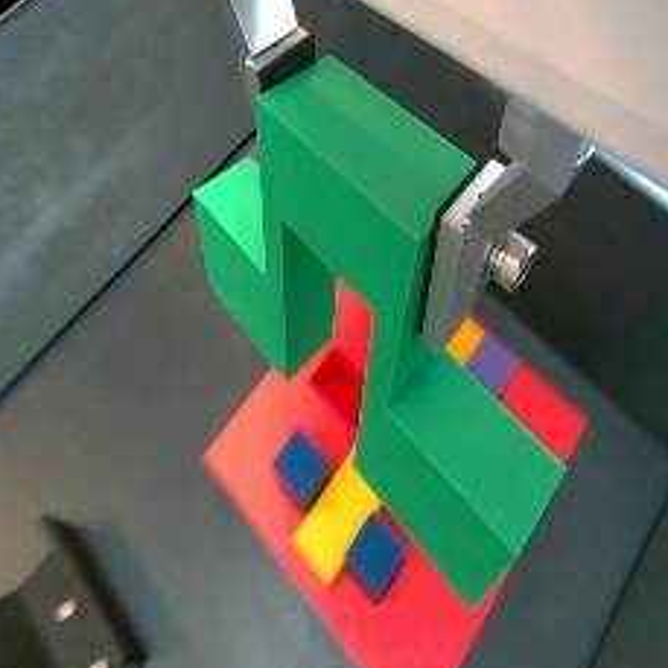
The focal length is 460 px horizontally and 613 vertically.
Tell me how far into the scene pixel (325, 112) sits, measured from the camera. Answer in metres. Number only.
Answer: 0.134
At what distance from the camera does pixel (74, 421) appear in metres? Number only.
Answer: 0.461
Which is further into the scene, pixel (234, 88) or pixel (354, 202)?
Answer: pixel (234, 88)
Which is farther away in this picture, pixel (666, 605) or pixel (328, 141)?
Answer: pixel (666, 605)
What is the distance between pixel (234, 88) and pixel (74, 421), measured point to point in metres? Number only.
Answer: 0.340
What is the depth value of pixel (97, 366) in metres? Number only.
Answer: 0.481
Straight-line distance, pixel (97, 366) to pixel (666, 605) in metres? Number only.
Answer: 0.544
